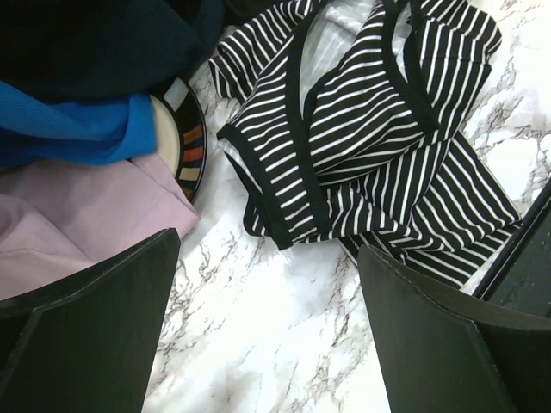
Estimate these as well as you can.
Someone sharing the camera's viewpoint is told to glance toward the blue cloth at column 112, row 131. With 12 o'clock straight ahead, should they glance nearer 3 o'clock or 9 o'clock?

9 o'clock

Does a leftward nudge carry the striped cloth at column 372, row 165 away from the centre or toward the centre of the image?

toward the centre

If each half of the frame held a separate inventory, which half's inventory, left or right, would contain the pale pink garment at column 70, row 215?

left

